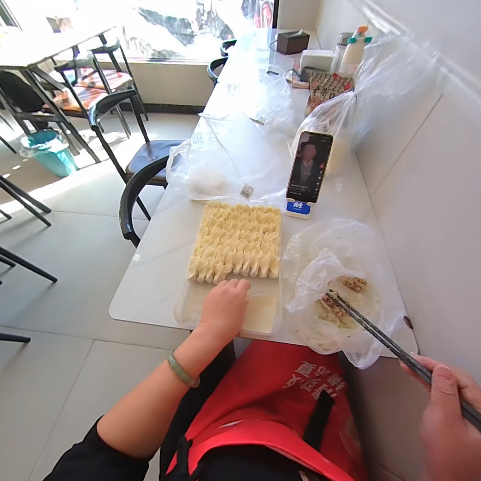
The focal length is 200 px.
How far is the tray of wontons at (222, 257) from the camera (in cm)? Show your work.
Edge pixels: (243, 204), (243, 335)
Physical size across the view ≈ 29.3 cm
Size in pixels = 335 - 204 = 131 px
Distance from the camera = focal length · physical size / size in pixels = 200 · 29.3 / 131 = 44.7 cm
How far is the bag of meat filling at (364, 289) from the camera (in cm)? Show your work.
Edge pixels: (356, 220), (357, 367)
Physical size across the view ≈ 28.4 cm
Size in pixels = √((357 - 356)² + (367 - 220)²) = 147 px
Distance from the camera = focal length · physical size / size in pixels = 200 · 28.4 / 147 = 38.6 cm
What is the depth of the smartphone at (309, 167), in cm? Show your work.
Edge pixels: (318, 132), (301, 201)
Physical size across the view ≈ 17.0 cm
Size in pixels = √((318 - 301)² + (201 - 132)²) = 71 px
Distance from the camera = focal length · physical size / size in pixels = 200 · 17.0 / 71 = 47.9 cm
